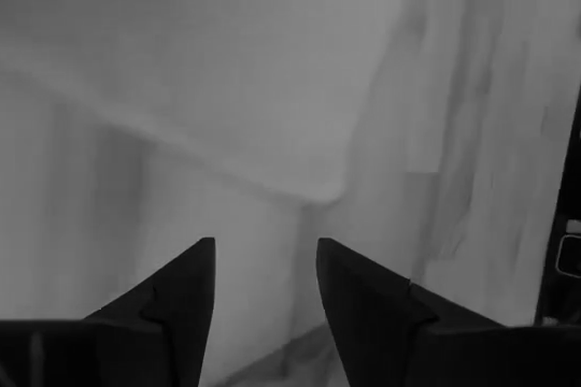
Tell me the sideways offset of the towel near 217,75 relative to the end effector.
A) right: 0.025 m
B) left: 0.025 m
B) left: 0.025 m
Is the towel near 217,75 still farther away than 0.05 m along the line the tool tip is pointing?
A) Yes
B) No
A) Yes
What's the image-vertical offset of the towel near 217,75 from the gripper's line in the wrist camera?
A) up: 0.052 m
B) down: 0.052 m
A) up: 0.052 m
